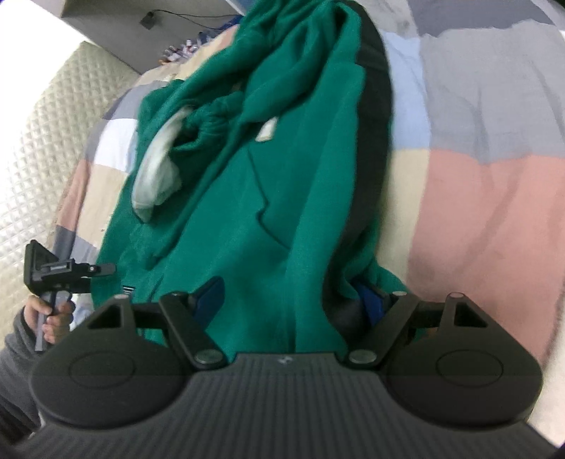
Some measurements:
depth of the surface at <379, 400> Its depth is about 0.041 m.
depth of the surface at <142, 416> Its depth is about 0.033 m.
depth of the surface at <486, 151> Its depth is about 0.133 m.
